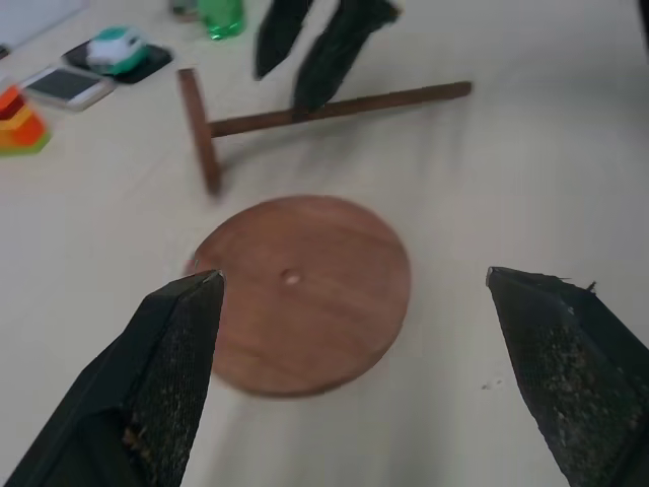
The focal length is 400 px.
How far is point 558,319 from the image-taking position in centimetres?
7.3

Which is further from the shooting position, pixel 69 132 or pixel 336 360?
pixel 69 132

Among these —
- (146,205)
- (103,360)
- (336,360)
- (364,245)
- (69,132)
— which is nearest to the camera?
(103,360)

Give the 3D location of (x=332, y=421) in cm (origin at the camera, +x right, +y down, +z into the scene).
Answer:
(0.4, 8.8, 19.9)

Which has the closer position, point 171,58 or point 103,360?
point 103,360

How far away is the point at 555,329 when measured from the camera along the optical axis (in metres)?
0.074

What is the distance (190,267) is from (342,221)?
0.104m

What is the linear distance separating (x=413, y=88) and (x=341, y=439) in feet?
1.016

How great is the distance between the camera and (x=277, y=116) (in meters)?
0.307

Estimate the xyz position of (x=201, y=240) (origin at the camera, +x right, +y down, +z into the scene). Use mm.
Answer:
(-89, -3, 289)

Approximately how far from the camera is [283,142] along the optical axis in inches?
13.64

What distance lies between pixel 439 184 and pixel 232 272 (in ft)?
0.525

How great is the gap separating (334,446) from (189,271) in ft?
0.458

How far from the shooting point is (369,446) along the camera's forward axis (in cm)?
18.9

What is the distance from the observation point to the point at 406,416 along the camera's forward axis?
19.5 cm

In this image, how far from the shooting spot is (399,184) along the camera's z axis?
0.298 meters

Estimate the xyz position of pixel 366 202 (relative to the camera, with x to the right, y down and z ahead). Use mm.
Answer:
(30, -31, 290)

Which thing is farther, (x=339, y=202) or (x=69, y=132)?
(x=69, y=132)

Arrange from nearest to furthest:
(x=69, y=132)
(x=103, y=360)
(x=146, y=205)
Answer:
(x=103, y=360), (x=146, y=205), (x=69, y=132)

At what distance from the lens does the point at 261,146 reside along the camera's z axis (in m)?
0.348

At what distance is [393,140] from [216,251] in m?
0.170

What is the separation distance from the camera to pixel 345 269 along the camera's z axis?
0.243 meters

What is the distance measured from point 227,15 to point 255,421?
47.5cm
